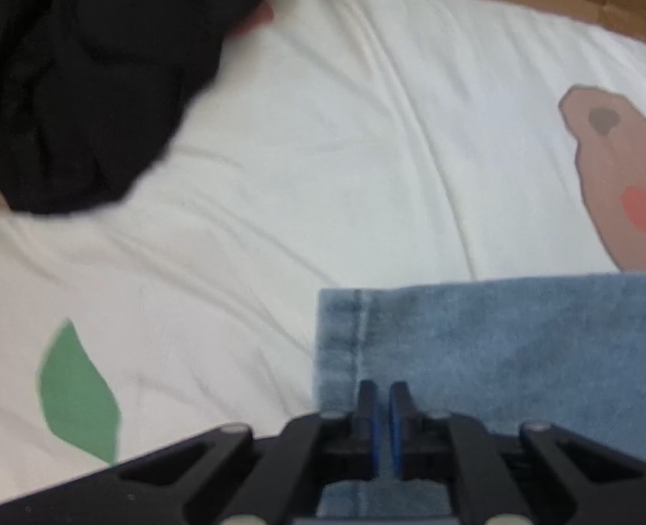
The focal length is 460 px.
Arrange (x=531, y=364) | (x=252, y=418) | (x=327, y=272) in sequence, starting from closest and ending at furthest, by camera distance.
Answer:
(x=531, y=364) → (x=252, y=418) → (x=327, y=272)

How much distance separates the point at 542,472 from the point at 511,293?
106 mm

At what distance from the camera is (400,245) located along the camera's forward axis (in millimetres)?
233

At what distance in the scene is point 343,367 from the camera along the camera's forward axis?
0.16 metres

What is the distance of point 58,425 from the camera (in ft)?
0.66

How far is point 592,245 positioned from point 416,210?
0.11 metres

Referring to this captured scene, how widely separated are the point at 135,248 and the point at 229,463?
188mm

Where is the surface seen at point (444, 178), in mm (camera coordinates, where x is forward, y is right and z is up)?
(251, 69, 49)

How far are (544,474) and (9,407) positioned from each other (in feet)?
0.90

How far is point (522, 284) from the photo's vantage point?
0.17 metres

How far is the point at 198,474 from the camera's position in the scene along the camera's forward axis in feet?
0.24

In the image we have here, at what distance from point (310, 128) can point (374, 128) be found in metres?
0.04

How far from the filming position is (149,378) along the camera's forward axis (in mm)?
208

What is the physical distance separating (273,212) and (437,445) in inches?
6.89

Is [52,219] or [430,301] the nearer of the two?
[430,301]

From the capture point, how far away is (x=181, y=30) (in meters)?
0.24

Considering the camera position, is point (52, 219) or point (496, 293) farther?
point (52, 219)

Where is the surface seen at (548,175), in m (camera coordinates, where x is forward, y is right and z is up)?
(0.248, 0.137, 0.056)

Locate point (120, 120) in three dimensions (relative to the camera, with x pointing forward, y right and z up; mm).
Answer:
(253, -129, 89)

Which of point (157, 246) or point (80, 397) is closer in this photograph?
point (80, 397)

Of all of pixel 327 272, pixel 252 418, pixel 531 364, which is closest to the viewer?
pixel 531 364

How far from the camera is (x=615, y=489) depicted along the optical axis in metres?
0.06

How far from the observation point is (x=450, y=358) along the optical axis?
160 millimetres
